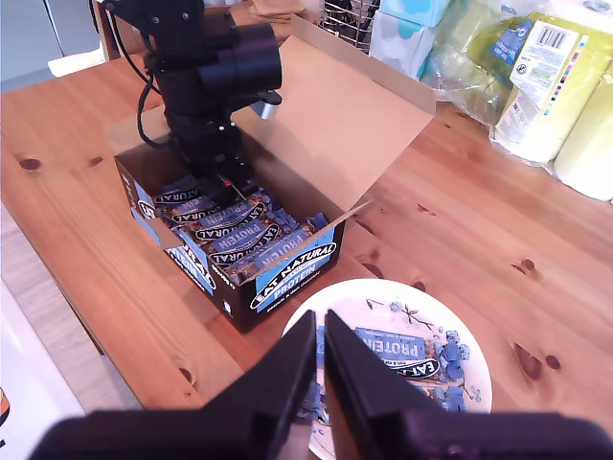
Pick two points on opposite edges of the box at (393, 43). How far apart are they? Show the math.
Physical span ≈ 10.2 cm
Endpoints: (371, 37), (427, 54)
Span in pixels = √((427 - 371)² + (54 - 37)²) = 59 px
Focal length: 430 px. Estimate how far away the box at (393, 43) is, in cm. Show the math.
Depth = focal length · physical span / span in pixels = 430 · 10.2 / 59 = 74.3 cm
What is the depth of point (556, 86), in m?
0.570
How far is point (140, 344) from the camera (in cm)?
42.9
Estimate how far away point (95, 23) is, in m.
0.898
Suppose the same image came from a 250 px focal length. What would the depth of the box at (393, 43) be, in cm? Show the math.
Depth = focal length · physical span / span in pixels = 250 · 10.2 / 59 = 43.2 cm
